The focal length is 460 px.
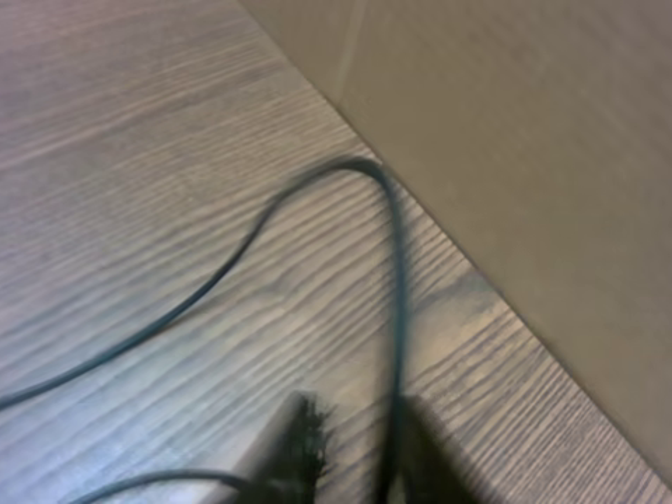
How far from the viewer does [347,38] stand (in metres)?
0.283

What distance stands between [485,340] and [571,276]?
0.066 metres

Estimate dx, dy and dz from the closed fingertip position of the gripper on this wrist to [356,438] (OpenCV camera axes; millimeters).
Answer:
(5, 63, 142)

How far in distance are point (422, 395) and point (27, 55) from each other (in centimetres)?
32.8

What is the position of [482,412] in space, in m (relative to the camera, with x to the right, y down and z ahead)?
(0.084, 0.091, 0.254)

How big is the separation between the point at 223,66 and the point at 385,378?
0.246m

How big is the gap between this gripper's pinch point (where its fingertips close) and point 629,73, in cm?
16.1

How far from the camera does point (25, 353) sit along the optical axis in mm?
228

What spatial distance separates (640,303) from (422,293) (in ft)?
0.386

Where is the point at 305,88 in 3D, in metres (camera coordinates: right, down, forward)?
(-0.022, -0.121, 0.338)

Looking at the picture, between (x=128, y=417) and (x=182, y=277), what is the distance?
7.5 cm

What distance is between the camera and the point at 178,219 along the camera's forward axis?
0.274 m

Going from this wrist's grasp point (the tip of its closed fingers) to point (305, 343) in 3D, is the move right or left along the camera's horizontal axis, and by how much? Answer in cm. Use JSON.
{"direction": "left", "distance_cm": 2.3}

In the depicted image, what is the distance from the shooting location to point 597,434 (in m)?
0.259

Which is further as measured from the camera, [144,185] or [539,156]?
[144,185]

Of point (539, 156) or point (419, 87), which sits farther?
point (419, 87)

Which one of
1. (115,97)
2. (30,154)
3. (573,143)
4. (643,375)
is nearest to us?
(573,143)

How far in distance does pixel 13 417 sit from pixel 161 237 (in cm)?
10.9

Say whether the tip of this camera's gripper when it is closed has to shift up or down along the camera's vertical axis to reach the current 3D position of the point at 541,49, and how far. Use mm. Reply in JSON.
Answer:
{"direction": "up", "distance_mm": 121}

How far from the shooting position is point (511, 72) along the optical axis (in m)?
0.203

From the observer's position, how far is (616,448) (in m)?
0.257

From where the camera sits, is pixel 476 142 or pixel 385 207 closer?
pixel 476 142

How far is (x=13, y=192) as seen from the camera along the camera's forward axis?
26.3 cm

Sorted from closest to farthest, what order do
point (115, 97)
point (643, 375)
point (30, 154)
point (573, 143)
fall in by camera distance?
1. point (573, 143)
2. point (643, 375)
3. point (30, 154)
4. point (115, 97)

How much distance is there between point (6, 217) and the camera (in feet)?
0.840

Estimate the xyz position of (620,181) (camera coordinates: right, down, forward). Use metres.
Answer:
(0.123, -0.030, 0.186)

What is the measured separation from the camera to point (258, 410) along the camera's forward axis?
0.769 feet
